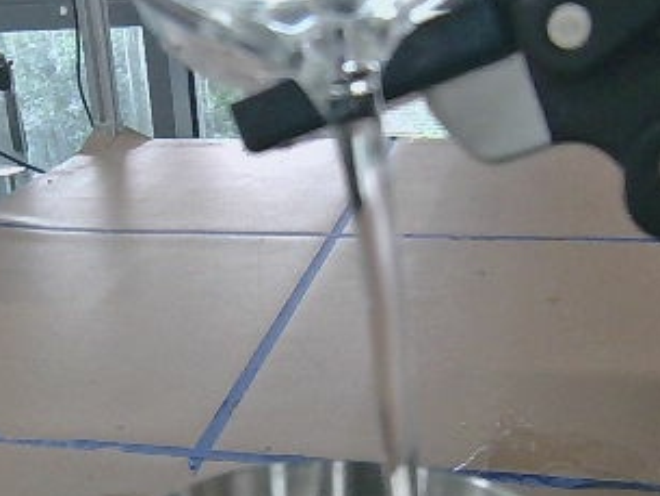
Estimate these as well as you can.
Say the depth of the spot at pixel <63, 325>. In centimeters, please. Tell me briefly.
75.2 cm, roughly.
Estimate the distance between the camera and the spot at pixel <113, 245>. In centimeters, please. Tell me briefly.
Maybe 93.3 cm.
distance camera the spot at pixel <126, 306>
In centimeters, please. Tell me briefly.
About 78.6 cm from the camera.
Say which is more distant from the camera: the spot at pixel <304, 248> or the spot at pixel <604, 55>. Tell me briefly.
The spot at pixel <304, 248> is the more distant one.
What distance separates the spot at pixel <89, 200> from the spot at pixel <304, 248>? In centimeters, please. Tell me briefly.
I get 30.3 cm.
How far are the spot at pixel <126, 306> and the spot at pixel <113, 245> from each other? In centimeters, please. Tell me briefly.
About 15.9 cm.
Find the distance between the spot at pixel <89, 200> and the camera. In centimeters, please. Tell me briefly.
Depth: 108.4 cm.
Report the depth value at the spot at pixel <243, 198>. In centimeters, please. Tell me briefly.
I'd say 106.6 cm.
